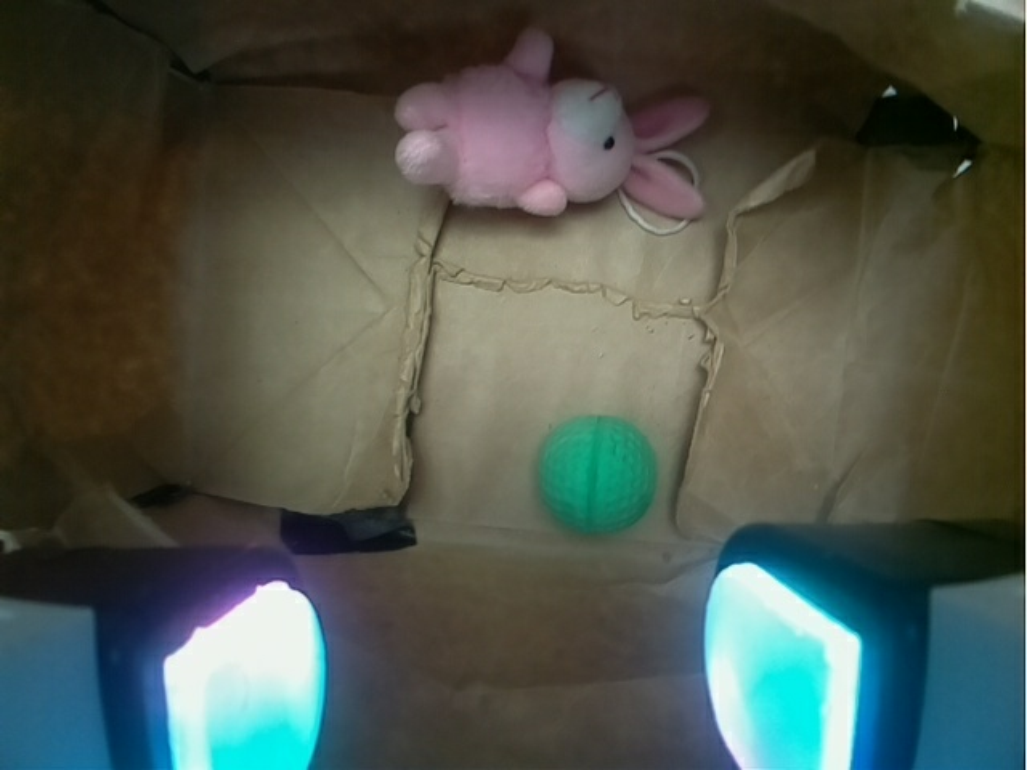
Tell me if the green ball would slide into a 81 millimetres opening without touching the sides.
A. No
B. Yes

B

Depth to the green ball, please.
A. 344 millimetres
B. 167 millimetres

B

